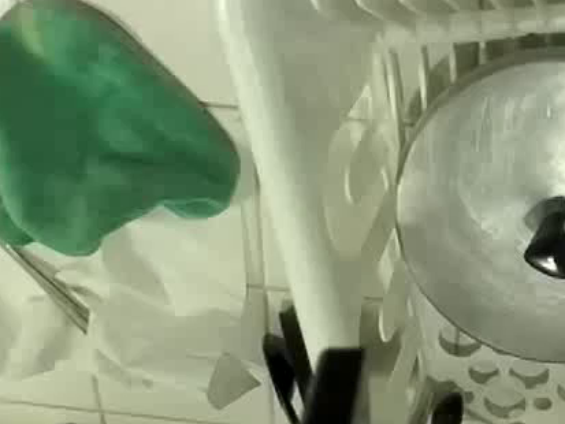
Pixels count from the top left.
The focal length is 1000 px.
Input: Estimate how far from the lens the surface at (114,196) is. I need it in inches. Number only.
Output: 20.7
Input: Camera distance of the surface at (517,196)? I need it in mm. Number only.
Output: 446
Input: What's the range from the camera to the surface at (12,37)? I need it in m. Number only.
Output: 0.532
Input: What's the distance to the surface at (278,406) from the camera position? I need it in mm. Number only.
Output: 626
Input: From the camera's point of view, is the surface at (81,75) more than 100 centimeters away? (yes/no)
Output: No
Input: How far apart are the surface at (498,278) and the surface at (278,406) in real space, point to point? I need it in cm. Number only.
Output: 21.1
